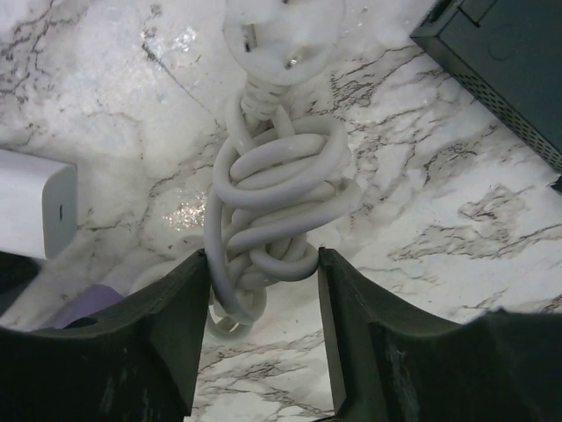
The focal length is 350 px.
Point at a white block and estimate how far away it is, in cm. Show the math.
Position in the image: (33, 211)
Edge pixels: (39, 157), (39, 258)
Size in pixels = 258 - 157 = 101 px
Actual size ≈ 4.4 cm
Distance from the camera = focal length · actual size / size in pixels = 350 · 4.4 / 101 = 15.2 cm
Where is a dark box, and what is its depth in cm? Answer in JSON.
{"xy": [509, 61], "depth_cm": 11.8}
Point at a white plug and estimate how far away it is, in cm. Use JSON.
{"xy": [283, 33], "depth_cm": 9.5}
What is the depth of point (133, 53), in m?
0.138
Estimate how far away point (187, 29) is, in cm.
13.5
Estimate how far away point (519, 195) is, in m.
0.169
